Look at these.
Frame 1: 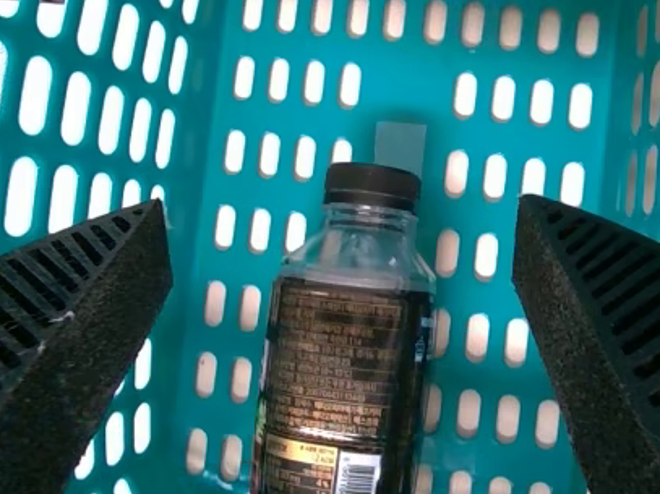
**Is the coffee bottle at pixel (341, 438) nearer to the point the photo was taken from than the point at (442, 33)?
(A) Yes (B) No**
(A)

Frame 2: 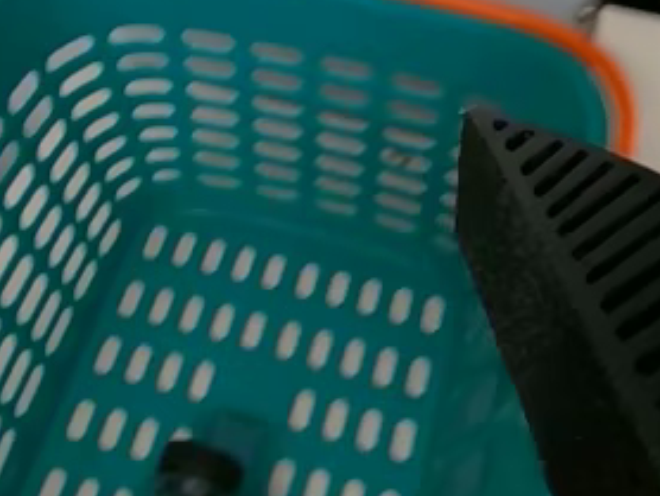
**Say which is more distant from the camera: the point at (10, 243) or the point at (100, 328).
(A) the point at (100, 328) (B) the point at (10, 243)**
(A)

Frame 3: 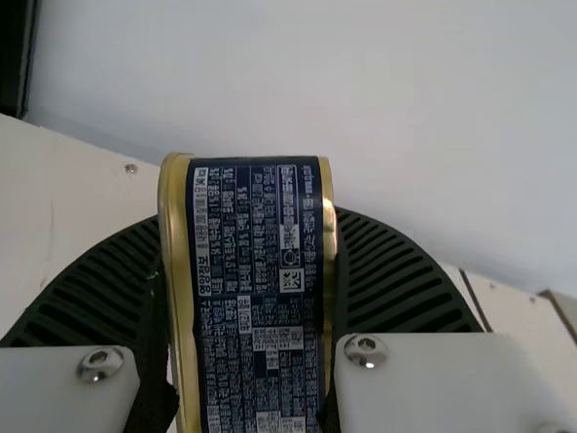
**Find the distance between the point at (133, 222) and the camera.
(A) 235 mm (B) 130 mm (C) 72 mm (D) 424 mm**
(D)

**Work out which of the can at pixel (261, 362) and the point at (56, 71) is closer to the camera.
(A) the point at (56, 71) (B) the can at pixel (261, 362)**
(B)

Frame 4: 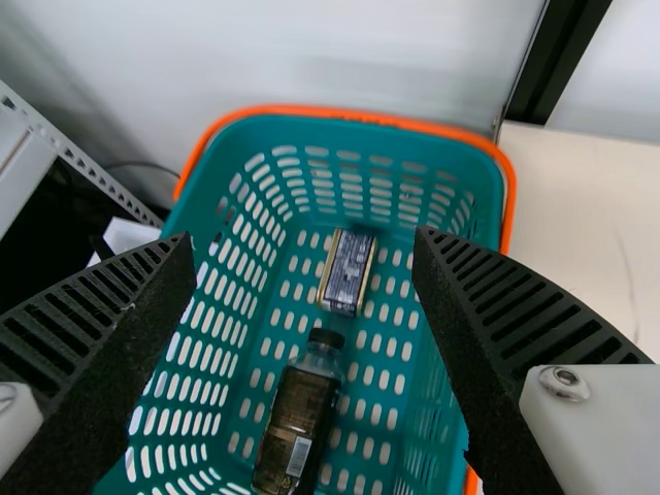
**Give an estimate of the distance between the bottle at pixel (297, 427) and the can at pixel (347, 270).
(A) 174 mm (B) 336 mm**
(A)

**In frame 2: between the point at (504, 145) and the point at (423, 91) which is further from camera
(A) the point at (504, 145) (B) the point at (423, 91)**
(B)

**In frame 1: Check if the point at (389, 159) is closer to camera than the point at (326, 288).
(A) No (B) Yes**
(A)

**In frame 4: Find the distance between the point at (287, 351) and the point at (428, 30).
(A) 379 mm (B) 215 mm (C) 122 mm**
(A)

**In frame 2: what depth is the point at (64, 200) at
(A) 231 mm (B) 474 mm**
(B)

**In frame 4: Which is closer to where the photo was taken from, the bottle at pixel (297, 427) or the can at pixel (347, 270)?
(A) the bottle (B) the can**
(A)

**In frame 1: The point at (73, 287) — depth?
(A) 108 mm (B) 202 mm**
(A)

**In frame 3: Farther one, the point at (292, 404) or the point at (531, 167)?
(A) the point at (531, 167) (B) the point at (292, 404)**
(A)

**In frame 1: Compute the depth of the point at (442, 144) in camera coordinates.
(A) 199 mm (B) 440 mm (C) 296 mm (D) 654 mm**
(C)

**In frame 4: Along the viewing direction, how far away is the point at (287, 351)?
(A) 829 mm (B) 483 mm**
(B)

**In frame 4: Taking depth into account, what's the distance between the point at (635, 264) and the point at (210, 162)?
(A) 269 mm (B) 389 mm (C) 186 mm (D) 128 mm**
(B)

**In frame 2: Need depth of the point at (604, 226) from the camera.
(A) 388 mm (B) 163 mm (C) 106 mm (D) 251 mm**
(C)

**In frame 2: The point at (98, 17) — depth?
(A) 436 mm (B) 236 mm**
(A)

